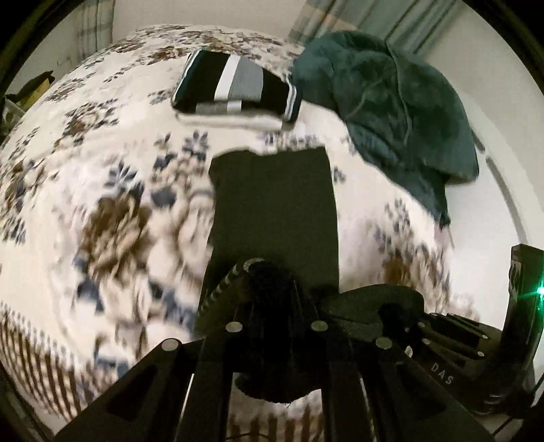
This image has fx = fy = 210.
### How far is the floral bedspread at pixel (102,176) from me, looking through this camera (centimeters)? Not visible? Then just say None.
29.1 cm.

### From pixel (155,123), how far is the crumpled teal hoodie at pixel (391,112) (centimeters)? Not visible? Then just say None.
78.7 cm.

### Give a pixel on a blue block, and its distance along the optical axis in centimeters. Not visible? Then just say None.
None

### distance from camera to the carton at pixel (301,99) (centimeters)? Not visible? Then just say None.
None

